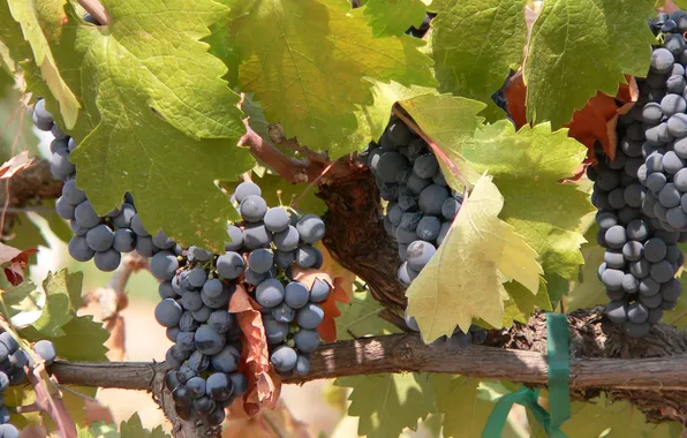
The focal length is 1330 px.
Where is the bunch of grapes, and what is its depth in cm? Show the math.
Pixel: (212, 297)
Edge pixels: (178, 410), (291, 212)
Apparent size = sqrt((291 - 178)^2 + (410 - 212)^2) = 228 px
True size ≈ 14.1 cm
Depth = focal length * true size / apparent size = 1330 * 14.1 / 228 = 82.2 cm
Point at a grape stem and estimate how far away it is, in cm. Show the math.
Pixel: (431, 144)
Edge pixels: (393, 106), (470, 186)
Apparent size = sqrt((470 - 393)^2 + (186 - 106)^2) = 111 px
True size ≈ 6.7 cm
Depth = focal length * true size / apparent size = 1330 * 6.7 / 111 = 80.3 cm
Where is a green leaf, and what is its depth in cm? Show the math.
Pixel: (537, 191)
Edge pixels: (505, 120), (576, 274)
Apparent size = sqrt((576 - 505)^2 + (274 - 120)^2) = 170 px
True size ≈ 10.3 cm
Depth = focal length * true size / apparent size = 1330 * 10.3 / 170 = 80.6 cm
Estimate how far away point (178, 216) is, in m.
0.77
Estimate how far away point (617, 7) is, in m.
0.81
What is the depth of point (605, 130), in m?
0.89
